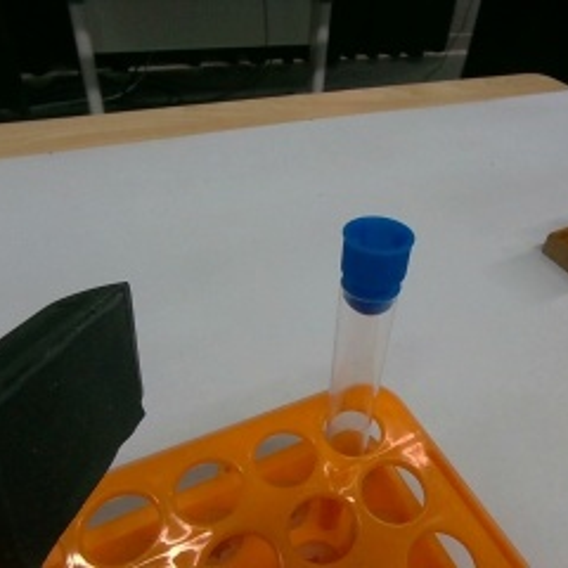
**Question:** The blue cap at 377,235: how wide?
**Answer:** 0.015 m.

